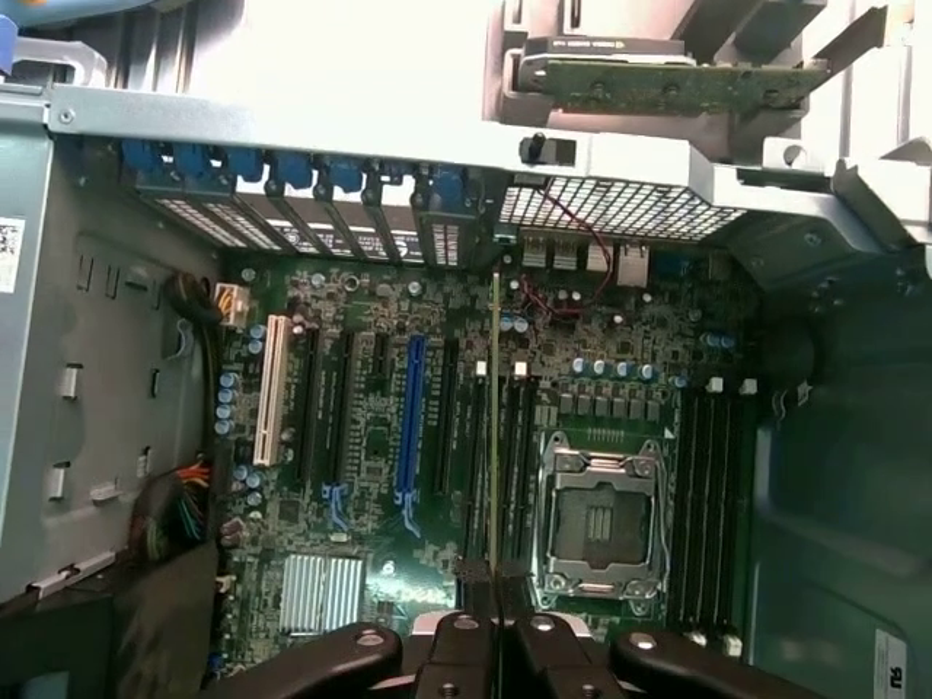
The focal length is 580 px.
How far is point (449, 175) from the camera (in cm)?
22.6
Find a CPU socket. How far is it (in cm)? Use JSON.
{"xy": [600, 538], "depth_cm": 33.6}
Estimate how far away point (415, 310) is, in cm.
34.6
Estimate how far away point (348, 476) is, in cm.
33.8
